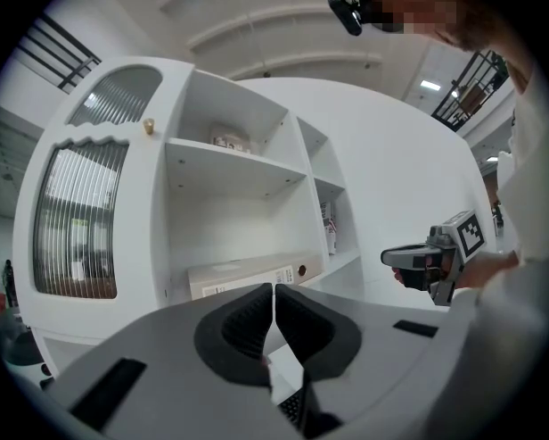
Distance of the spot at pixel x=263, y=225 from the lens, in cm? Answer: About 55.0 centimeters
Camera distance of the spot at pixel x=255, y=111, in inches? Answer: About 17.7 inches
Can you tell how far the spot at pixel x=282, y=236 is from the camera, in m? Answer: About 0.517 meters
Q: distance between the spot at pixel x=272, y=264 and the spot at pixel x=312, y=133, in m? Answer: About 0.643 meters
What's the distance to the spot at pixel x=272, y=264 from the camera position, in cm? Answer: About 29.9 centimeters
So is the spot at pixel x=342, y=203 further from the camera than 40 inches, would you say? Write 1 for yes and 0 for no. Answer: 0
